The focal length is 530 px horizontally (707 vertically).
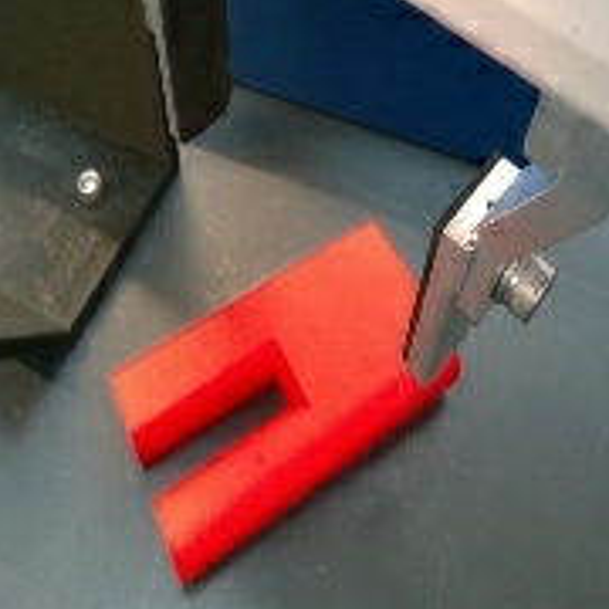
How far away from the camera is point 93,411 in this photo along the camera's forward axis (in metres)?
0.175

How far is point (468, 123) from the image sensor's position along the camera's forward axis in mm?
226

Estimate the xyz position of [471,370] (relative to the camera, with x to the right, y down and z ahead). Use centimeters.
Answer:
(5.9, 1.8, 19.0)

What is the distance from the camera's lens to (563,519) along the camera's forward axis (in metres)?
0.168

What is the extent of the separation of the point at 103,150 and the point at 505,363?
17.3 cm

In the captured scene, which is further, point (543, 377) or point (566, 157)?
point (543, 377)

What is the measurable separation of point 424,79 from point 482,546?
138 mm

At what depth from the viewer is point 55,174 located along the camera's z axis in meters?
0.215

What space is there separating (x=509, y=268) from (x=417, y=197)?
12.0 cm

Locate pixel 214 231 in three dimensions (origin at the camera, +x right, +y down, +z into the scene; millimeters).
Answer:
(-36, -22, 213)

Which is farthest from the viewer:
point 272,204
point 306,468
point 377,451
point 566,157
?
point 272,204

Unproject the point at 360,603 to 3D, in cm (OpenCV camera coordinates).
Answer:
(1.6, 6.5, 15.3)

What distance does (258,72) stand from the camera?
24.7 cm

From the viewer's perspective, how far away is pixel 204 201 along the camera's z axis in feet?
0.724

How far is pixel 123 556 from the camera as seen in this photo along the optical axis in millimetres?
154

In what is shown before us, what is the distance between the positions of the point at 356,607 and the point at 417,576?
2.0 cm

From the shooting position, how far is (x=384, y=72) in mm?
225

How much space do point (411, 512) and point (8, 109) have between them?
0.212m

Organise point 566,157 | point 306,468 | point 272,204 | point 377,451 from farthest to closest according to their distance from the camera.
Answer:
point 272,204 > point 377,451 > point 306,468 > point 566,157

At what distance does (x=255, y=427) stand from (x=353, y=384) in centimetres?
3.6

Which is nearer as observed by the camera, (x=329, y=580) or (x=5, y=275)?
(x=329, y=580)

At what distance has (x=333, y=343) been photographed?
0.169m

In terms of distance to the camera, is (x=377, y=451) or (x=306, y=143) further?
(x=306, y=143)
